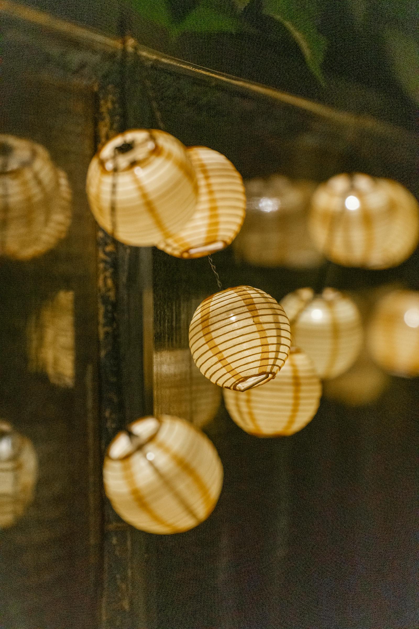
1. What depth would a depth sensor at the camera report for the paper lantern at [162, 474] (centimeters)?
About 29.2 cm.
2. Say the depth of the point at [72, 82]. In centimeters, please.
About 36.4 cm.
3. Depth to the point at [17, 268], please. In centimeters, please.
About 35.1 cm.
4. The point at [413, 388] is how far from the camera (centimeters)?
About 38.7 cm.
